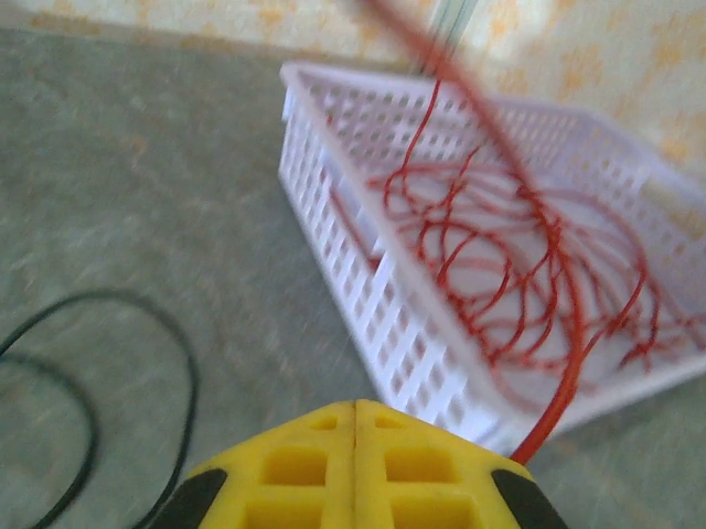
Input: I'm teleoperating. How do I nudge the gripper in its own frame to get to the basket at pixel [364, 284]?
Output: Right by 0.3 centimeters / down by 3.3 centimeters / forward by 12.0 centimeters
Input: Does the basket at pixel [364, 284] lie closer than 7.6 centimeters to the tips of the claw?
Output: No
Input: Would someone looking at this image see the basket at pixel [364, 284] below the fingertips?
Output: No
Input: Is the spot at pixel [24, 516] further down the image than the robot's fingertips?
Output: Yes
